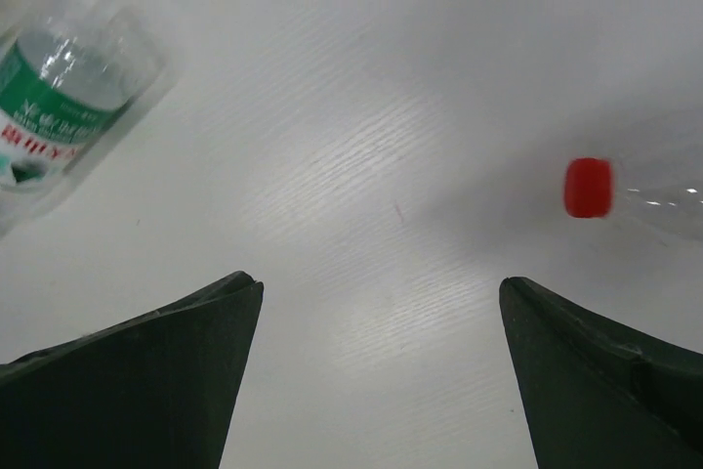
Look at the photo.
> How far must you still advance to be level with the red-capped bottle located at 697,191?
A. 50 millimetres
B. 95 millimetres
B. 95 millimetres
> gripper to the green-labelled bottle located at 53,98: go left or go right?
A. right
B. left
B. left
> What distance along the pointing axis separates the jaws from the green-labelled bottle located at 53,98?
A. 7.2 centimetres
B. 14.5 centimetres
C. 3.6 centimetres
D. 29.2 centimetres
B. 14.5 centimetres
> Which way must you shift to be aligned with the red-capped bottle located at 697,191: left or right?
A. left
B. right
B. right
